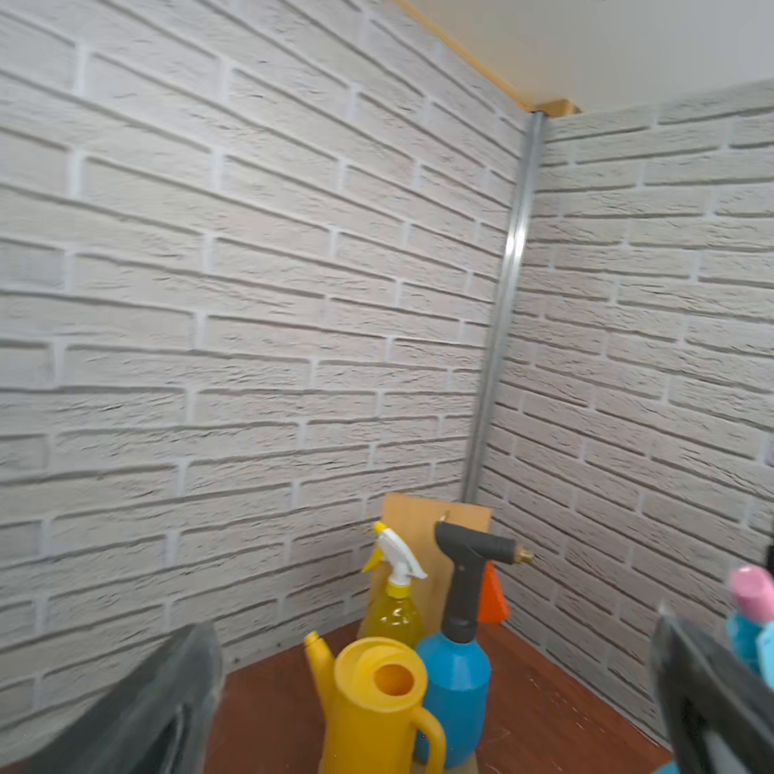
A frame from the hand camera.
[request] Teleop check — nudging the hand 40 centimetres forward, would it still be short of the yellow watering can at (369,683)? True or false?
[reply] False.
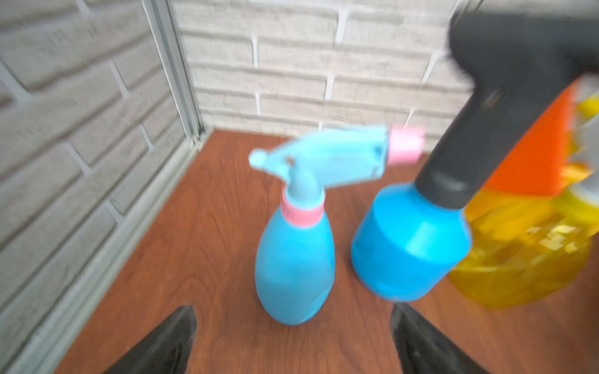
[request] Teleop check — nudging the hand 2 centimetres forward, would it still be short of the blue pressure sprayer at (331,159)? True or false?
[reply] True.
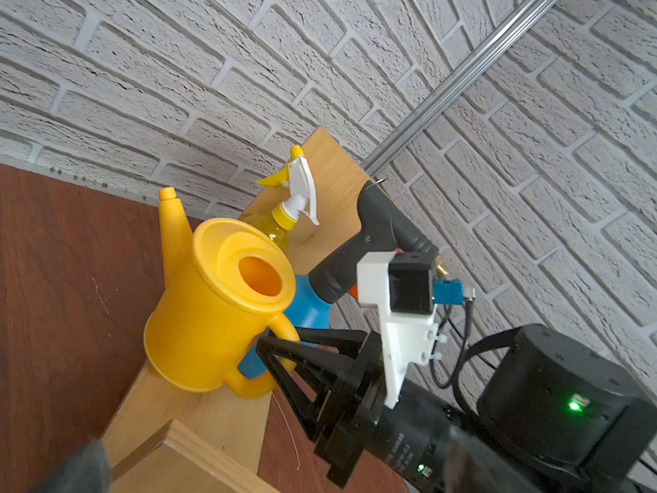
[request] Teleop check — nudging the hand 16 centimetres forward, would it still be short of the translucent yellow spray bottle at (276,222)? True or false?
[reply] True.
